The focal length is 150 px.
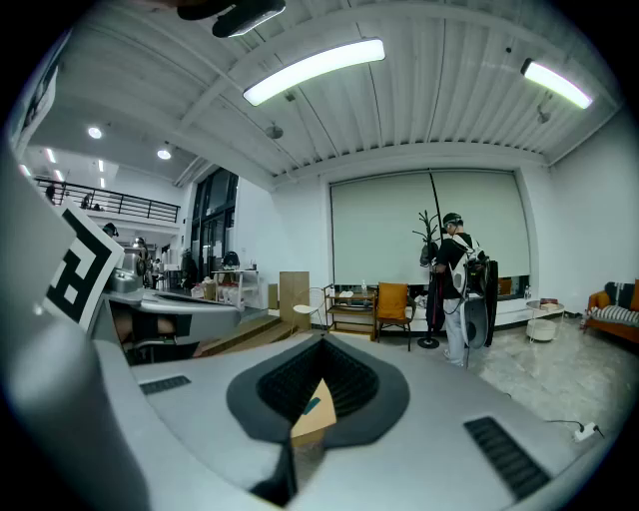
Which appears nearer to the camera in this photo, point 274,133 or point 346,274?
point 274,133

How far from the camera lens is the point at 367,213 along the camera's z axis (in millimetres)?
2335

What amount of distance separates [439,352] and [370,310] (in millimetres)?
1030

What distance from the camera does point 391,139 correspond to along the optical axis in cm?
181.5

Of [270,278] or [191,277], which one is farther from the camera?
[191,277]

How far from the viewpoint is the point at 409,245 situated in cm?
207.9

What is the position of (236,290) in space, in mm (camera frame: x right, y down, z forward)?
(-1474, 539, 2295)

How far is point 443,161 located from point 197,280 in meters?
7.021

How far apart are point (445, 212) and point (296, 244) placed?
8.183 ft

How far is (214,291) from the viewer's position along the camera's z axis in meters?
2.642

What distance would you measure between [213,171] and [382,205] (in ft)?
18.921

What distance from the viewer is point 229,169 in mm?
1913

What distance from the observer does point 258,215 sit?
2964 millimetres

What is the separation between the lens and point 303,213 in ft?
8.399

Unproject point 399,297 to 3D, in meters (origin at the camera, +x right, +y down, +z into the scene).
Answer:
(1.000, 0.513, 1.824)

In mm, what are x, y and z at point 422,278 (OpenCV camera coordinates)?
(1467, 296, 1988)

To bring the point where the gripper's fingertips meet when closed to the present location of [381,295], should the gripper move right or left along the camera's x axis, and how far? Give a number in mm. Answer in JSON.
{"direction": "right", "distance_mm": 785}

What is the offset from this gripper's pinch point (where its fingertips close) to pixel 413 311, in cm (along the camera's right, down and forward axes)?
(110.5, 59.3, 151.6)

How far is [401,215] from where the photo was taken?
6.997 ft

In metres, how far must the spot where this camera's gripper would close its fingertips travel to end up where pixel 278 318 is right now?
2.653

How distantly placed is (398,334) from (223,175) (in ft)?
20.500

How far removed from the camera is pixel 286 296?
2580 mm

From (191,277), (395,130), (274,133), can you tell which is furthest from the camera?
(191,277)

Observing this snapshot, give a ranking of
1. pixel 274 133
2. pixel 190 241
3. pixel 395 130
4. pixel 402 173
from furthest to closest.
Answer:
1. pixel 190 241
2. pixel 402 173
3. pixel 395 130
4. pixel 274 133

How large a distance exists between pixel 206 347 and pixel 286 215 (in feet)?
7.783

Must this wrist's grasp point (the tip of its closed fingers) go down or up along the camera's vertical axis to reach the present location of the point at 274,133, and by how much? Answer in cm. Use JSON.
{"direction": "up", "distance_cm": 142.3}
